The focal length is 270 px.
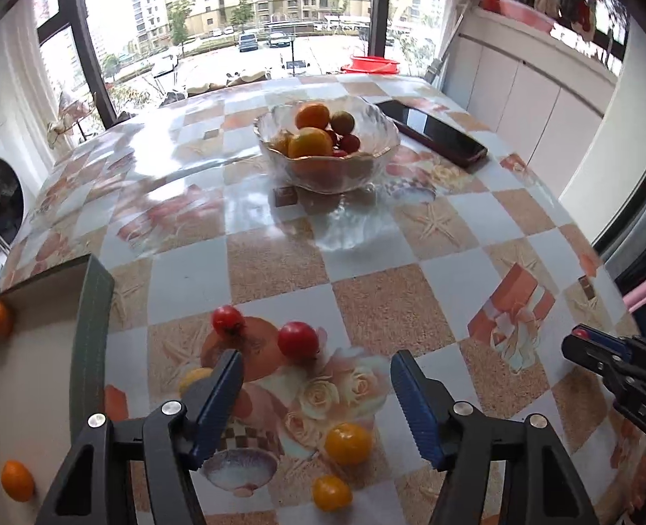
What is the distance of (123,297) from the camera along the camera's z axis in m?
0.170

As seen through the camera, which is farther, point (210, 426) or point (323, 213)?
point (323, 213)

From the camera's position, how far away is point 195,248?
7.75 inches

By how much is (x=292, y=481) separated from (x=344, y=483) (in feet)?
0.093

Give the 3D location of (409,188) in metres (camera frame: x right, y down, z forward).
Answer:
(0.080, -0.069, 0.240)

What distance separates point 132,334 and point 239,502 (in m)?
0.131

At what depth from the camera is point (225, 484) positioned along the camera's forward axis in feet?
0.342

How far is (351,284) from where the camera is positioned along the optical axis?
0.180 metres

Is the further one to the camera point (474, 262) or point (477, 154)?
point (477, 154)

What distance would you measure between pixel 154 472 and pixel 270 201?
0.696ft

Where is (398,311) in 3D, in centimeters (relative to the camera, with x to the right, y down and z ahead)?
(4.8, 3.0, 16.9)

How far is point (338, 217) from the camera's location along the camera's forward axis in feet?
0.707

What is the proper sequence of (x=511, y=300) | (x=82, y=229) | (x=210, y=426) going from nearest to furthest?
(x=210, y=426) < (x=511, y=300) < (x=82, y=229)

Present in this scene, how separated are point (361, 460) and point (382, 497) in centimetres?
3.0

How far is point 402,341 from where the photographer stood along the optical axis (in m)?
0.157

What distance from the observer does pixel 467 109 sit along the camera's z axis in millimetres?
1379

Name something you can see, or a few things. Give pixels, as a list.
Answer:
- glass fruit bowl (327, 145)

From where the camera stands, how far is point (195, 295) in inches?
6.81
